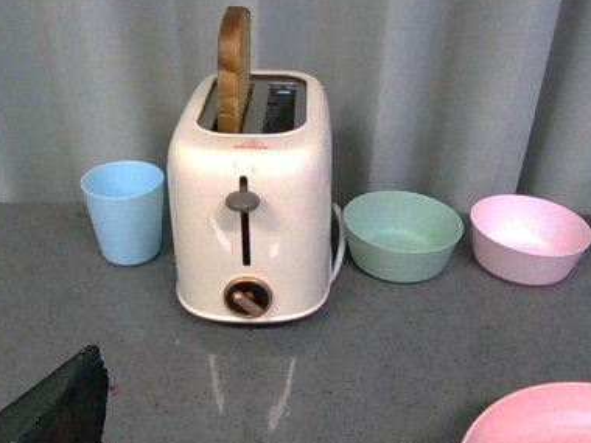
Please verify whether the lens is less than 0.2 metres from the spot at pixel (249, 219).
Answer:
No
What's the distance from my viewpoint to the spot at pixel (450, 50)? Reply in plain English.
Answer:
From the viewpoint of this photo, the spot at pixel (450, 50) is 657 millimetres away.
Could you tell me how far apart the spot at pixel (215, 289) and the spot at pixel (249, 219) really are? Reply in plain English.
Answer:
Going straight from the spot at pixel (215, 289) to the spot at pixel (249, 219) covers 74 millimetres.
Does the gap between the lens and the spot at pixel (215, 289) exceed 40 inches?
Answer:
No
